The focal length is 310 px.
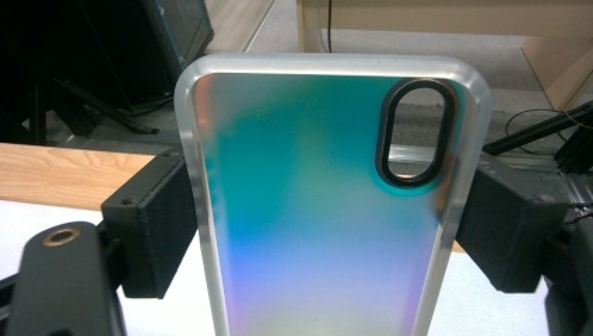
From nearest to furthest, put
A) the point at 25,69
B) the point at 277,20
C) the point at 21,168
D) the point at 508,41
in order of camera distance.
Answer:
the point at 21,168 → the point at 25,69 → the point at 508,41 → the point at 277,20

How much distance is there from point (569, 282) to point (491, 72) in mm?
1820

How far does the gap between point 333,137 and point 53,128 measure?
184.1cm

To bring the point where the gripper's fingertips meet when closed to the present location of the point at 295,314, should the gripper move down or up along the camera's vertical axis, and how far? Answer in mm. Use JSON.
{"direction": "down", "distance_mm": 42}

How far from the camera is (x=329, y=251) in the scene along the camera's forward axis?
89 millimetres

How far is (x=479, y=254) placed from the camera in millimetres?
80

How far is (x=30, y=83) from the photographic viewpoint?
48.26 inches

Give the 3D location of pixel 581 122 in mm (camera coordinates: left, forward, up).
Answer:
(-935, 991, 148)

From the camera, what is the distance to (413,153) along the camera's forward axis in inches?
48.45

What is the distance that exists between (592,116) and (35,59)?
1.976 metres

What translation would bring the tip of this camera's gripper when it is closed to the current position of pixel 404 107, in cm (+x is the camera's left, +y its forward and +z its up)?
(-50.0, 130.7, 29.0)

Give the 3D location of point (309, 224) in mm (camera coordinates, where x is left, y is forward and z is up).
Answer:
(-4, 85, -16)

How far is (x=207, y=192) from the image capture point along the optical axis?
0.268 ft

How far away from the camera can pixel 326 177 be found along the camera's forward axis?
0.078 m

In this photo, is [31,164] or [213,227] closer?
[213,227]

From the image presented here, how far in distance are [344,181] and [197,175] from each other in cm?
3.8

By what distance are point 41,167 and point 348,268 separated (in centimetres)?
48.7

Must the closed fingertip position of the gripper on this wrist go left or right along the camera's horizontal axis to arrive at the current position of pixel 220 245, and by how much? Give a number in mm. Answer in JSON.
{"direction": "left", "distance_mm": 31}

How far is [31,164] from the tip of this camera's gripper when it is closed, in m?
0.484

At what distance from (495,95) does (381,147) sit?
1661 mm

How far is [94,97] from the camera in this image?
51.60 inches

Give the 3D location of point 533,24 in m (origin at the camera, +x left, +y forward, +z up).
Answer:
(-0.885, 1.124, 0.533)

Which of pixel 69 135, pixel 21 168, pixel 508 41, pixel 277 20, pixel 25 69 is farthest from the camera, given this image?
pixel 277 20

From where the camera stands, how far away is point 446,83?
68 millimetres

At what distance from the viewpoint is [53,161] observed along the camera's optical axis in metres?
0.417

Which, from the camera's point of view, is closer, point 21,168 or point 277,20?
point 21,168

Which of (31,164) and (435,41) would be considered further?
(435,41)
